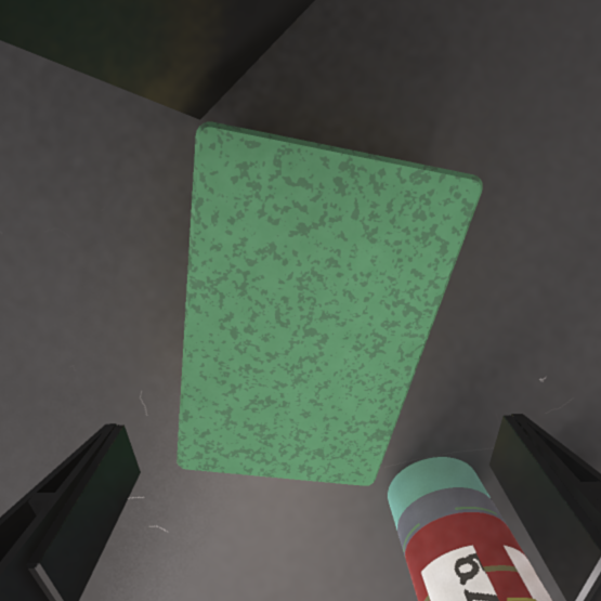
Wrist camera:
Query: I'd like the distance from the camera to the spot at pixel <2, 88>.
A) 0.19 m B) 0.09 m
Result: B
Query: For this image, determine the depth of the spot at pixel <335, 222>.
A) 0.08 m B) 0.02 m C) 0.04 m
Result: A
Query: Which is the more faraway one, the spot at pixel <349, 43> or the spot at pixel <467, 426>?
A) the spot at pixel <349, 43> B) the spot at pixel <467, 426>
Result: B
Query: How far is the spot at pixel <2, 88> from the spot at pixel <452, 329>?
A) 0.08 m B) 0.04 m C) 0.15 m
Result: C
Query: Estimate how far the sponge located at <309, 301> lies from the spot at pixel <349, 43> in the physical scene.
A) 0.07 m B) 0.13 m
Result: A
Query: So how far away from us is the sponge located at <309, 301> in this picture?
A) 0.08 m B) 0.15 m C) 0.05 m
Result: A
